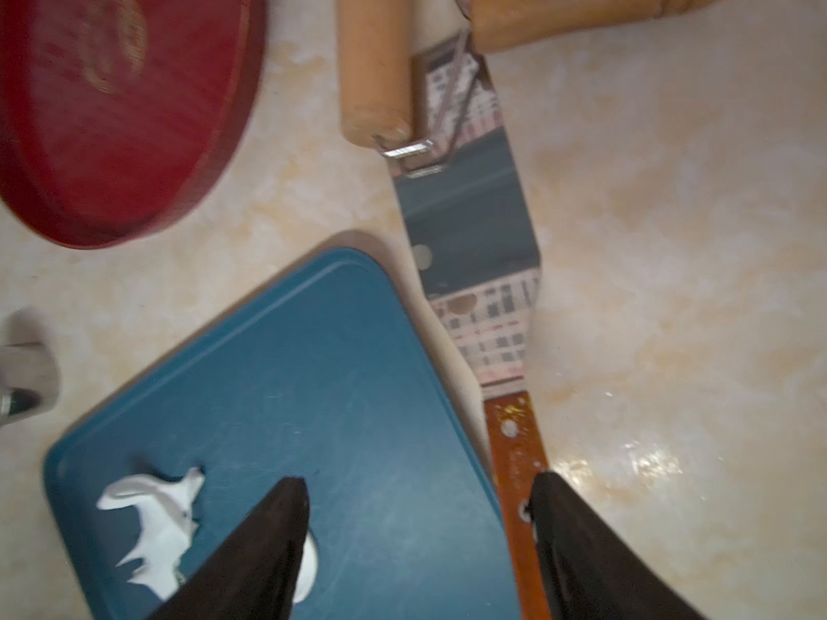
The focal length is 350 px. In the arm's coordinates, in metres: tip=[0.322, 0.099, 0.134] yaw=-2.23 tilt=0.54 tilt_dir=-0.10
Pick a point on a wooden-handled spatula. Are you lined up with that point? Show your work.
Wooden-handled spatula: pixel (511, 439)
Where the gripper would land: (477, 393)
Offset right in the image ~ 0.022 m
Offset up in the image ~ -0.004 m
Image right, in the arm's axes = (cos(yaw), sin(yaw)) = (cos(-2.23), sin(-2.23)) = (-0.612, -0.790)
Image up, in the arm's axes = (-sin(yaw), cos(yaw)) = (0.790, -0.612)
Move = offset right * image right + offset up * image up = 0.022 * (-0.612, -0.790) + (-0.004) * (0.790, -0.612) = (-0.017, -0.015) m
Target = tip + move = (0.322, 0.099) + (-0.017, -0.015) = (0.305, 0.084) m
Distance to move = sqrt((-0.017)**2 + (-0.015)**2) = 0.023 m
Lined up (within 0.02 m)? 0.023 >= 0.02, so no
